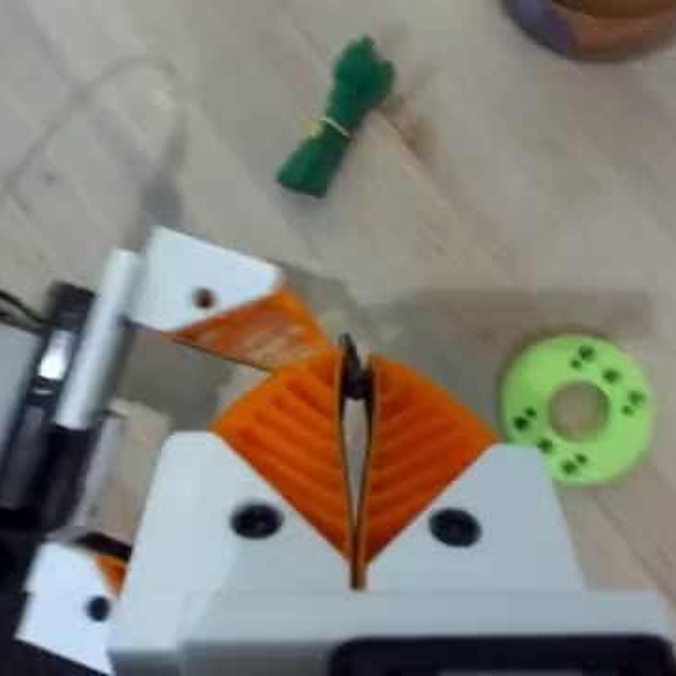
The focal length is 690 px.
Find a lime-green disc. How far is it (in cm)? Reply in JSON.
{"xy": [571, 359], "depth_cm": 41.5}
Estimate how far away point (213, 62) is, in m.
0.452
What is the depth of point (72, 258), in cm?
46.9
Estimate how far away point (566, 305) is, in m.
0.432
